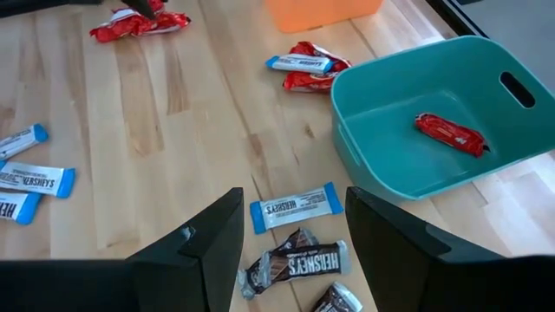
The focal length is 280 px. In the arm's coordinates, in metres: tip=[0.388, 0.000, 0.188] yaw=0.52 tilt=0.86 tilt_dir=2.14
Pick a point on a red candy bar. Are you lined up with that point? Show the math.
Red candy bar: at (460, 137)
Going straight down, the gripper lands at: (299, 263)
Error right in the picture ≈ 0.188 m
Error up in the picture ≈ 0.133 m
Picture right, in the arm's axes = (cos(yaw), sin(yaw)) = (cos(0.52), sin(0.52)) = (0.868, 0.497)
Picture up, in the arm's axes = (-sin(yaw), cos(yaw)) = (-0.497, 0.868)
Move = error right · picture right + error up · picture up = 0.188 · (0.868, 0.497) + 0.133 · (-0.497, 0.868) = (0.097, 0.209) m
New position = tip + move = (0.388, 0.000) + (0.097, 0.209) = (0.485, 0.209) m
Distance to move = √(0.097² + 0.209²) = 0.230 m
Lined up (within 0.02 m)? 0.230 ≥ 0.02, so no
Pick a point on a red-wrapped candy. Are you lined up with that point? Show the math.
Red-wrapped candy: at (127, 22)
Going straight down, the gripper lands at: (299, 263)
Error right in the picture ≈ -0.229 m
Error up in the picture ≈ 0.317 m
Picture right, in the arm's axes = (cos(yaw), sin(yaw)) = (cos(0.52), sin(0.52)) = (0.868, 0.497)
Picture up, in the arm's axes = (-sin(yaw), cos(yaw)) = (-0.497, 0.868)
Move = error right · picture right + error up · picture up = -0.229 · (0.868, 0.497) + 0.317 · (-0.497, 0.868) = (-0.356, 0.161) m
New position = tip + move = (0.388, 0.000) + (-0.356, 0.161) = (0.032, 0.161) m
Distance to move = √((-0.356)² + 0.161²) = 0.391 m
Lined up (within 0.02 m)? 0.391 ≥ 0.02, so no
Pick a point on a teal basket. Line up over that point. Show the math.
Teal basket: at (457, 79)
Going straight down, the gripper lands at: (299, 263)
Error right in the picture ≈ 0.203 m
Error up in the picture ≈ 0.210 m
Picture right, in the arm's axes = (cos(yaw), sin(yaw)) = (cos(0.52), sin(0.52)) = (0.868, 0.497)
Picture up, in the arm's axes = (-sin(yaw), cos(yaw)) = (-0.497, 0.868)
Move = error right · picture right + error up · picture up = 0.203 · (0.868, 0.497) + 0.210 · (-0.497, 0.868) = (0.072, 0.283) m
New position = tip + move = (0.388, 0.000) + (0.072, 0.283) = (0.460, 0.283) m
Distance to move = √(0.072² + 0.283²) = 0.292 m
Lined up to begin with (within 0.02 m)? 0.292 ≥ 0.02, so no
